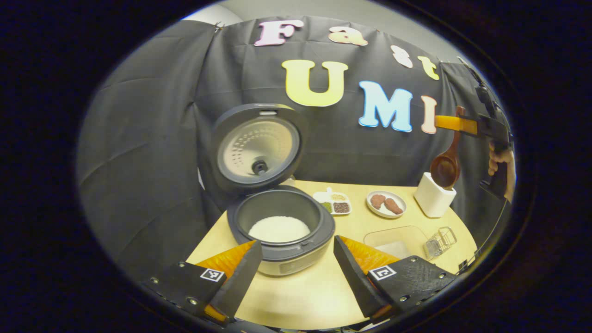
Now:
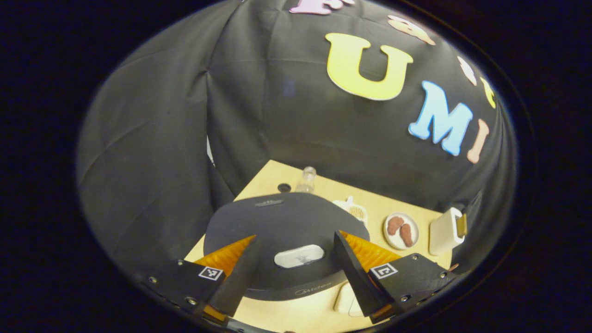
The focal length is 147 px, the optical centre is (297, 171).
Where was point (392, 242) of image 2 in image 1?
[380, 212]
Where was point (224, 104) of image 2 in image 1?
[209, 129]
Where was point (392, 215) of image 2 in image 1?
[372, 194]
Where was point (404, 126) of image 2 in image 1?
[355, 121]
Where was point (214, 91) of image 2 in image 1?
[201, 119]
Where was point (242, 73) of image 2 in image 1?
[223, 102]
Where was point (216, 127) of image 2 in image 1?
[204, 151]
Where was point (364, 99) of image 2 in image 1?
[318, 107]
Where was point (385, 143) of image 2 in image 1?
[344, 138]
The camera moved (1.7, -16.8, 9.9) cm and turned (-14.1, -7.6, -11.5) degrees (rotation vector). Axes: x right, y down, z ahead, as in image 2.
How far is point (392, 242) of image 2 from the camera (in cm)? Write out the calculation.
In image 1: (380, 212)
Lens distortion: too large to triangulate
Depth by eye ≈ 40.5 cm
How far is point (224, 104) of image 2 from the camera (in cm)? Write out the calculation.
In image 1: (209, 129)
Lens distortion: too large to triangulate
Depth by eye ≈ 57.8 cm
